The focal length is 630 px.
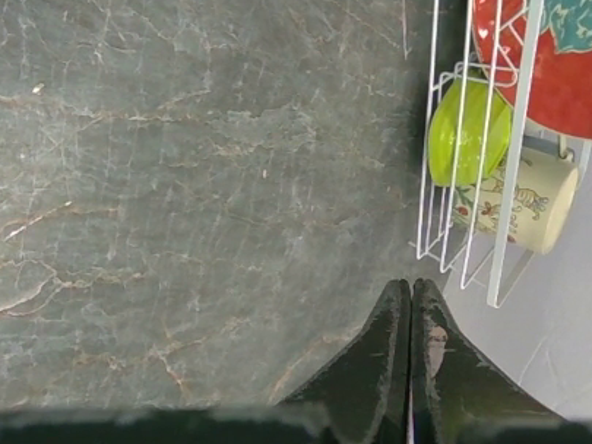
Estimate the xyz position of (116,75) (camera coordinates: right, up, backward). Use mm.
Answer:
(-82, 69, -316)

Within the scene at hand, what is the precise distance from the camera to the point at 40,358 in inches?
13.29

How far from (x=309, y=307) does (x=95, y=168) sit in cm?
25.9

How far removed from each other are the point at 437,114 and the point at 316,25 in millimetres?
175

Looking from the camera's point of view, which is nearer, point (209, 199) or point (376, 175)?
point (209, 199)

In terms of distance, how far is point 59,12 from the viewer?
283mm

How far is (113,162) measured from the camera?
0.332 metres

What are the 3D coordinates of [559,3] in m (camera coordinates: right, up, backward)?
(0.218, 0.184, -0.495)

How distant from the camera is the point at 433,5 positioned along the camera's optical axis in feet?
1.779

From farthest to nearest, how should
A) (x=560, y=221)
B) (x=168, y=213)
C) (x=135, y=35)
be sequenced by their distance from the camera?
(x=560, y=221) → (x=168, y=213) → (x=135, y=35)

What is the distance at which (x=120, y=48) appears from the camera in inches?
12.31

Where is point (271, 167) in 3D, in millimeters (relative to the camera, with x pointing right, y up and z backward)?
(-15, 37, -434)

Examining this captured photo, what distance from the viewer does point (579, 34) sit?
498mm

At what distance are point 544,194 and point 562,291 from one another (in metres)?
0.260

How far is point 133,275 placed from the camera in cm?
36.8

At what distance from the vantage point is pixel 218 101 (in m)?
0.374

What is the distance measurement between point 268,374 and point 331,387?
448 mm

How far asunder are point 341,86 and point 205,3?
0.149 m

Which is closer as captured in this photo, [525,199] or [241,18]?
[241,18]

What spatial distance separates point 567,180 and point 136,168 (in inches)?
16.68

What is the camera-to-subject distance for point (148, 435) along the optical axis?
0.035 meters

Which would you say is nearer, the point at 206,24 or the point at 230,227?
the point at 206,24

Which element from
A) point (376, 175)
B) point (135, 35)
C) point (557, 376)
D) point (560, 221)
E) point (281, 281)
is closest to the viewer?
point (135, 35)
